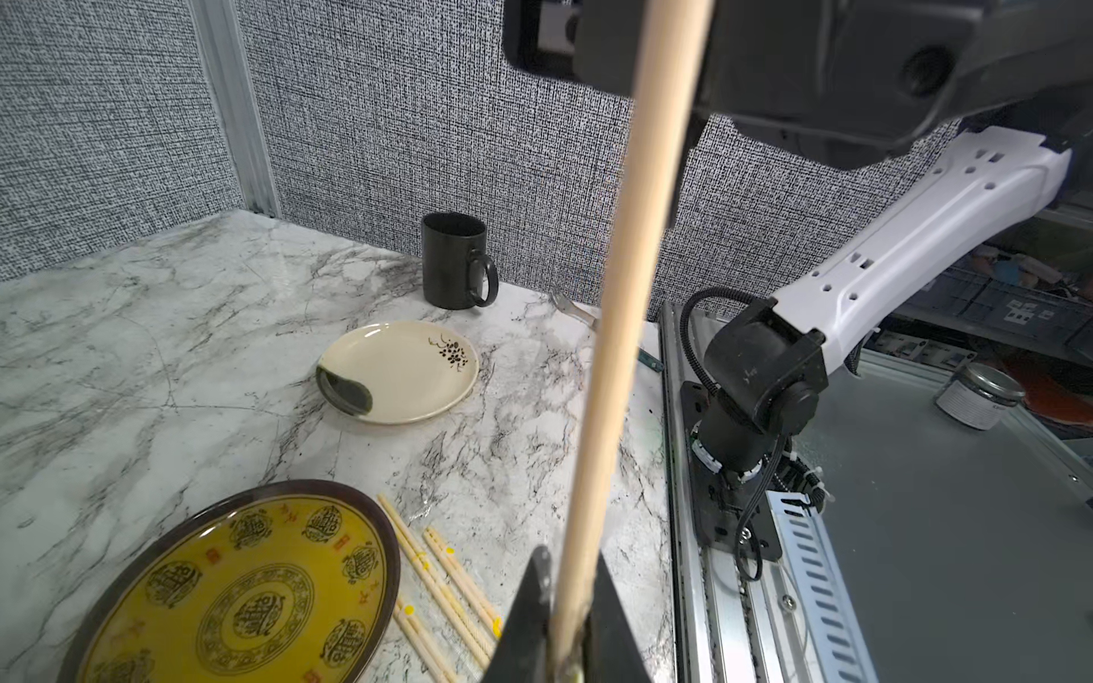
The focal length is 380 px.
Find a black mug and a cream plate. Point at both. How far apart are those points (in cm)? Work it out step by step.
Black mug: pixel (457, 259), depth ≈ 46.6 cm
Cream plate: pixel (411, 361), depth ≈ 39.8 cm
Difference across the image ≈ 11.8 cm
Depth difference = 46.6 − 39.8 = 6.8 cm
Total distance = √(difference across the image² + depth difference²) = √(11.8² + 6.8²) = 13.6 cm
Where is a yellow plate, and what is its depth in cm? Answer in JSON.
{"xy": [259, 596], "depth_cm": 22.3}
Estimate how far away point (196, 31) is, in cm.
52.7
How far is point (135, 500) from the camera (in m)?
0.253
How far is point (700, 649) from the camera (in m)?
0.249
